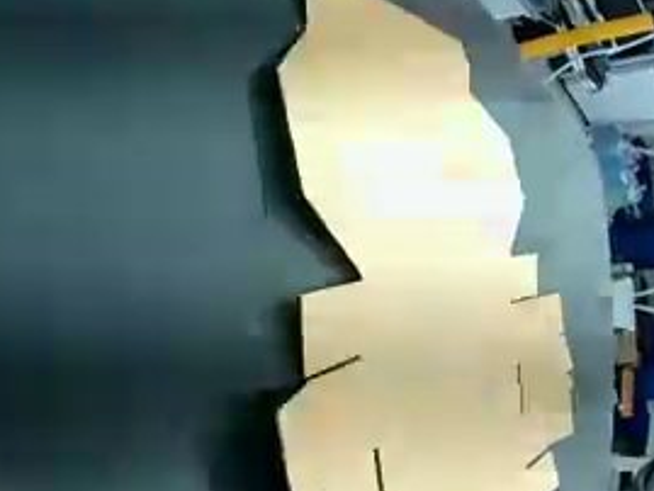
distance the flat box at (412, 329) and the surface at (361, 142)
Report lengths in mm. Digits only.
105
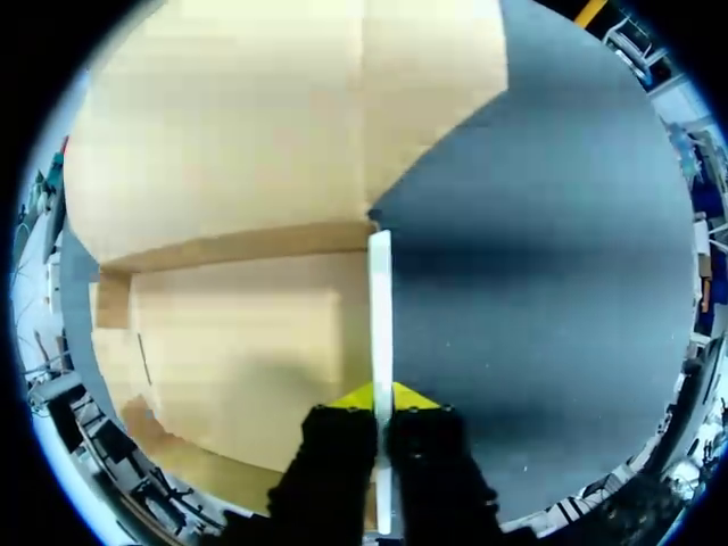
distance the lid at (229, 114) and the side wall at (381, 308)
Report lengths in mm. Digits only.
164
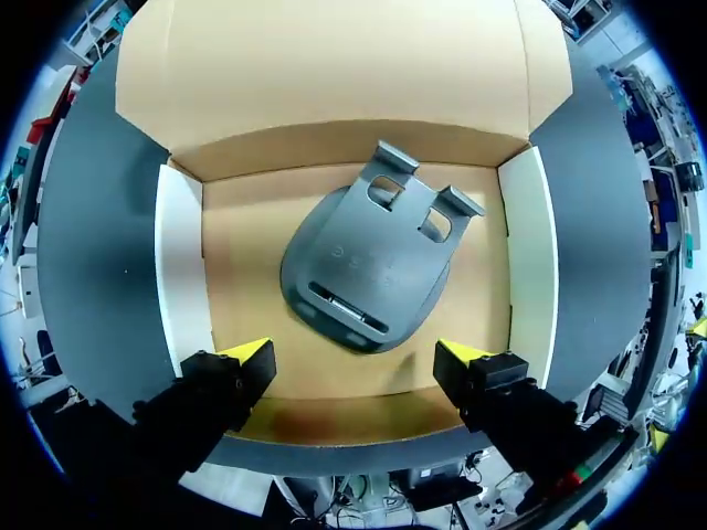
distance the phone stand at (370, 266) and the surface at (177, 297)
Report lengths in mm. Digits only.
99
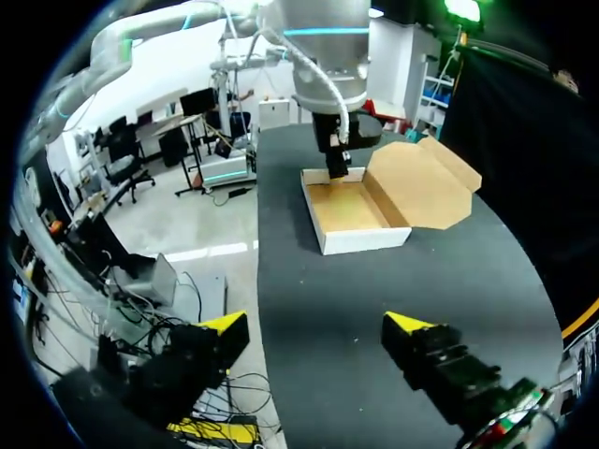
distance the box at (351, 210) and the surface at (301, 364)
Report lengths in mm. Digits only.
270
